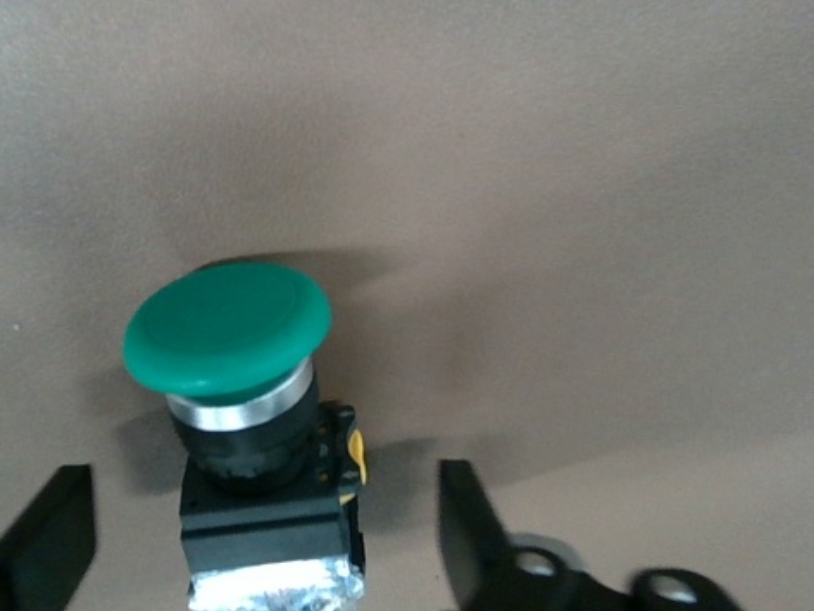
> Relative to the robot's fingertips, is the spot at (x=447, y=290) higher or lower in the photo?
higher
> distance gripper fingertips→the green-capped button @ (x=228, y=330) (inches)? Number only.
2.5
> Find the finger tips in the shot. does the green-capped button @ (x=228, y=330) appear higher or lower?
higher
